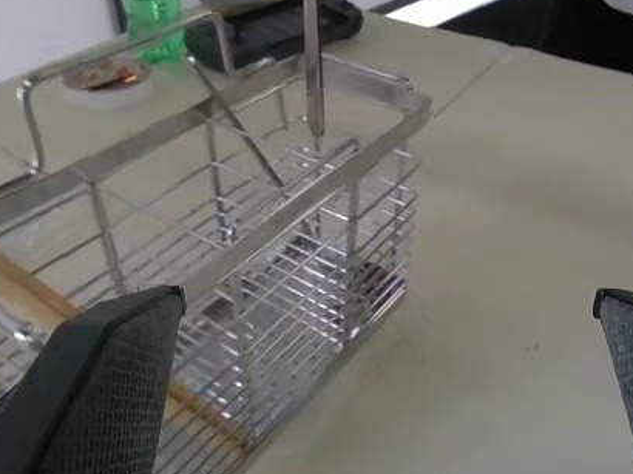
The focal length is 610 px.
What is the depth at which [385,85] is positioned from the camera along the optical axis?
29.4cm

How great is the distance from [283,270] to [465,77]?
38.1 centimetres

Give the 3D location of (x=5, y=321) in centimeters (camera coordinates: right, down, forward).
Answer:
(-8.8, 2.4, 17.5)

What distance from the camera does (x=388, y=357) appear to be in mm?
335

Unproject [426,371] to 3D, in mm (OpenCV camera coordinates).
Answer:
(60, 73, 328)

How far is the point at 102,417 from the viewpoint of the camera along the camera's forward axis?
70 millimetres

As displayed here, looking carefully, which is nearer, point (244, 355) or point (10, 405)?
point (10, 405)

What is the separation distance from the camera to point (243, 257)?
20.4 cm

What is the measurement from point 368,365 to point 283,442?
66 millimetres

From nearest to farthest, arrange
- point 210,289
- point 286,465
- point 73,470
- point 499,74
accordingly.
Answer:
point 73,470, point 210,289, point 286,465, point 499,74

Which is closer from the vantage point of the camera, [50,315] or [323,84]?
[50,315]

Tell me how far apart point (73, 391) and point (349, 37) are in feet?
2.29

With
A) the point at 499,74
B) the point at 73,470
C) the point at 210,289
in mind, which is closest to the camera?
the point at 73,470

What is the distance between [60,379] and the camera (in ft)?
0.22

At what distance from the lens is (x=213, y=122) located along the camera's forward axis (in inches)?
11.32

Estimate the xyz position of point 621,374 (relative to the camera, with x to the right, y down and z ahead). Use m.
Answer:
(0.048, 0.022, 0.094)

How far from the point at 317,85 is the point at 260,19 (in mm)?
415

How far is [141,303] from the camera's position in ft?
0.29

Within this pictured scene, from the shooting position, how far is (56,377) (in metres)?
0.07

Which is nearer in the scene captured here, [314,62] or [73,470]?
[73,470]

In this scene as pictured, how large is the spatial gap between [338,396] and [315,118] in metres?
0.15

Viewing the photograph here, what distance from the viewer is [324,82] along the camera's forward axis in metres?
0.31

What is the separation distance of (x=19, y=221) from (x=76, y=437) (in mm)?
183
